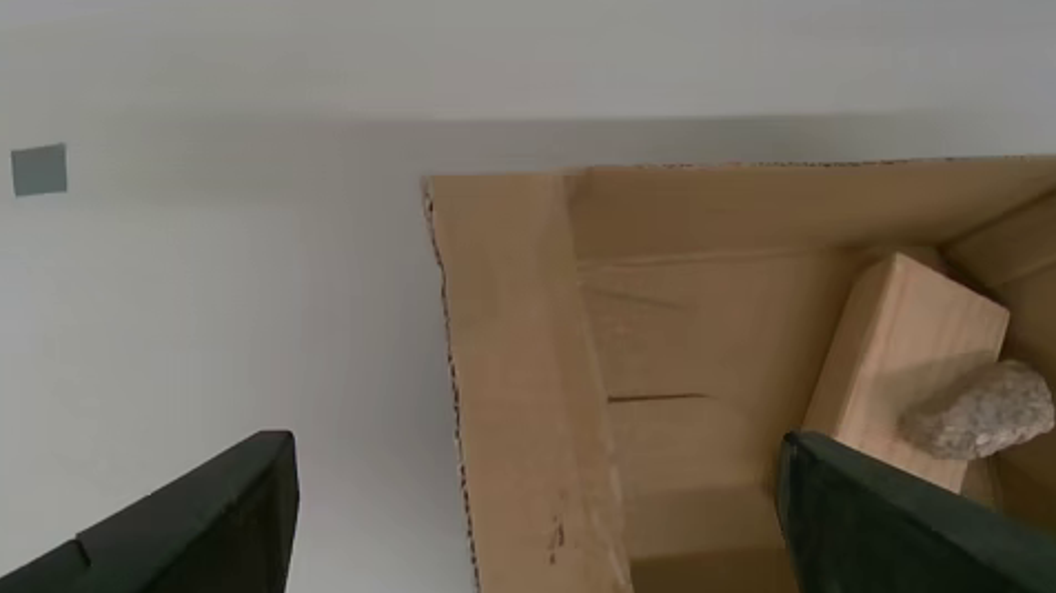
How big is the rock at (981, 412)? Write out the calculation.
Actual size: about 5.9 cm
Edges: (911, 441), (1047, 387)
Size in the image = sqrt((1047 - 911)^2 + (441 - 387)^2) = 146 px
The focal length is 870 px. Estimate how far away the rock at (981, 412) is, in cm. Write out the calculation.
Depth = focal length * actual size / size in the image = 870 * 5.9 / 146 = 35.2 cm
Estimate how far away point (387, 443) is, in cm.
38.7
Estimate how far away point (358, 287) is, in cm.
40.3
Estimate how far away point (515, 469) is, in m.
0.238
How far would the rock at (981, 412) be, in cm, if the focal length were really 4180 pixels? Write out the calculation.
Depth = focal length * actual size / size in the image = 4180 * 5.9 / 146 = 168.9 cm
